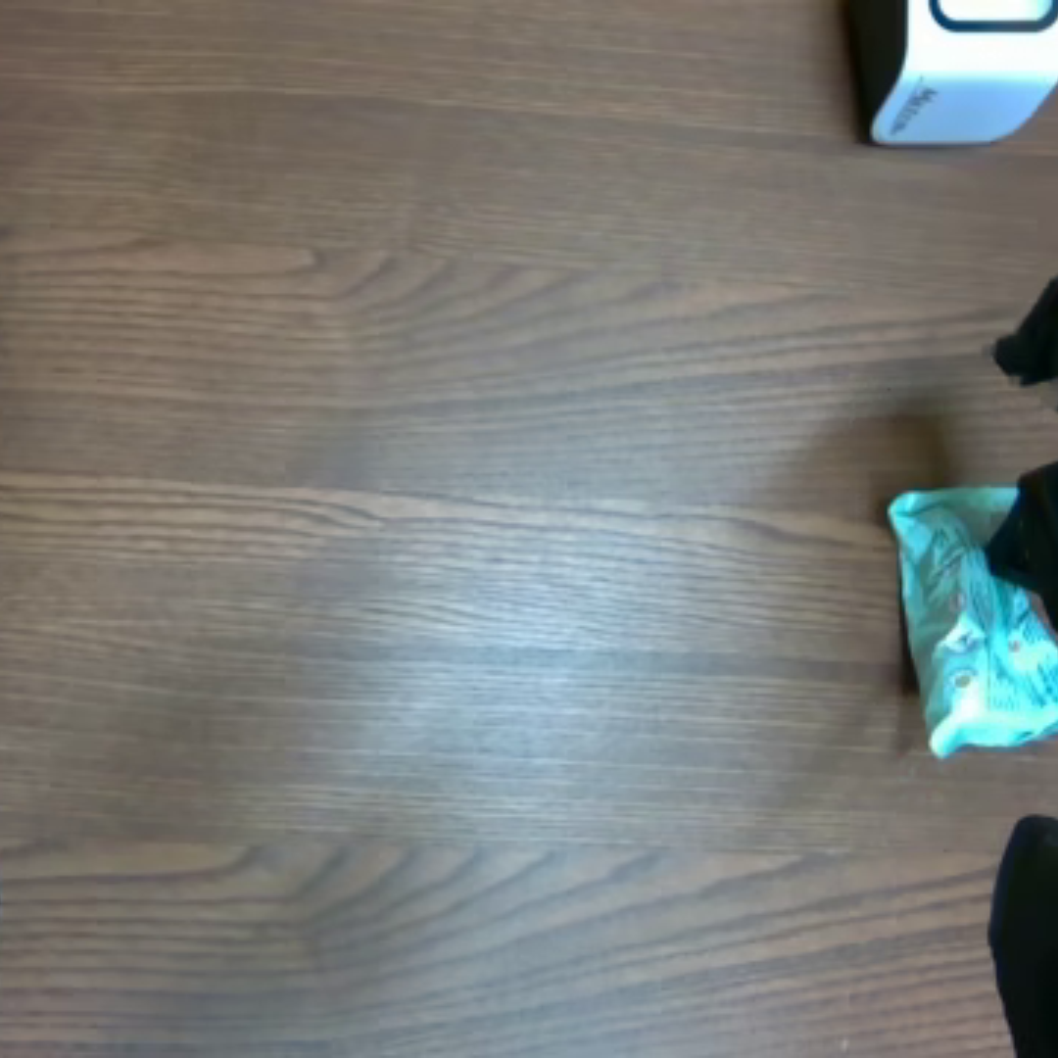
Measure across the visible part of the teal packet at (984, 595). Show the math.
Actual span ≈ 12.3 cm
Edges: (963, 489), (1015, 746)
Apparent span = sqrt((1015 - 963)^2 + (746 - 489)^2) = 262 px
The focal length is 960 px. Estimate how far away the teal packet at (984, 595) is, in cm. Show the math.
Distance from the camera = focal length * actual span / apparent span = 960 * 12.3 / 262 = 45.1 cm
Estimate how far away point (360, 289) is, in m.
0.473
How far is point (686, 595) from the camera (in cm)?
45.9
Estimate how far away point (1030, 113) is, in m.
0.501
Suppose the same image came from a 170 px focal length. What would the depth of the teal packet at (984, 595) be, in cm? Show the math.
Distance from the camera = focal length * actual span / apparent span = 170 * 12.3 / 262 = 8.0 cm
